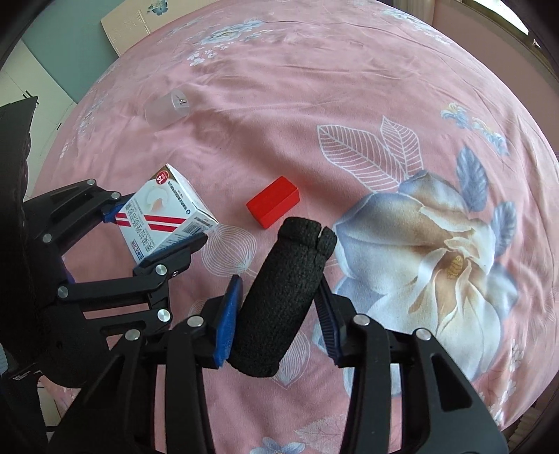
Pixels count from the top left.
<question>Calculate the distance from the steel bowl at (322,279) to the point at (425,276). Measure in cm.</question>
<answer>not in view</answer>
